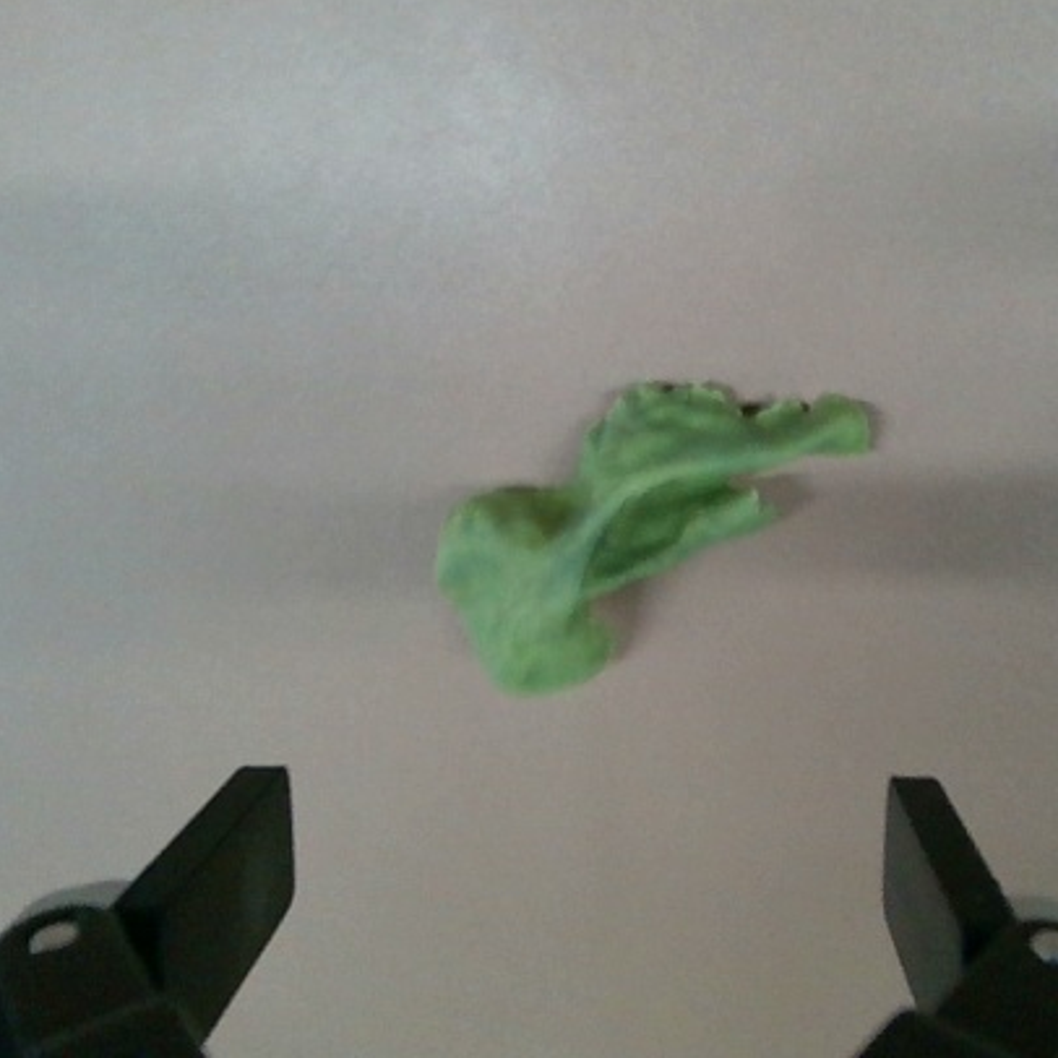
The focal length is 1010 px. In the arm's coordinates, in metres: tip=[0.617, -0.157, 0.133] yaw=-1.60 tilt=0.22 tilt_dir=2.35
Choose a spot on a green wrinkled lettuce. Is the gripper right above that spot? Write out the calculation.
Green wrinkled lettuce: pixel (634, 525)
Going straight down, the gripper lands at: (681, 567)
Gap right in the picture ≈ -0.011 m
Gap up in the picture ≈ 0.014 m
Picture right, in the arm's axes = (cos(yaw), sin(yaw)) = (cos(-1.60), sin(-1.60)) = (-0.029, -1.000)
Picture up, in the arm's axes = (-sin(yaw), cos(yaw)) = (1.000, -0.029)
Move = gap right × picture right + gap up × picture up = -0.011 × (-0.029, -1.000) + 0.014 × (1.000, -0.029) = (0.014, 0.011) m
Goal = tip + move = (0.617, -0.157) + (0.014, 0.011) = (0.631, -0.146) m
Distance to move = √(0.014² + 0.011²) = 0.018 m
Lined up (within 0.02 m)? 0.018 < 0.02, so yes
